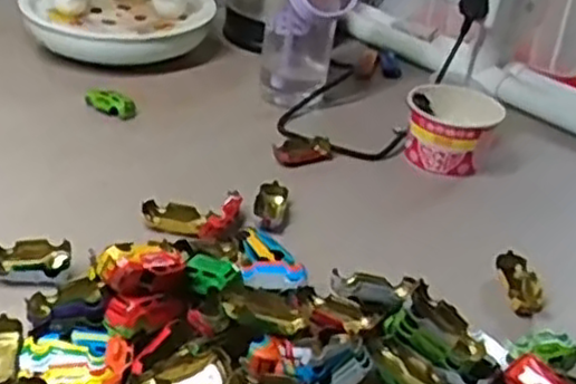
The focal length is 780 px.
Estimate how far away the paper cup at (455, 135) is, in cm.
82.0
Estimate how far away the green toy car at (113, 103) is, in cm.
87.8
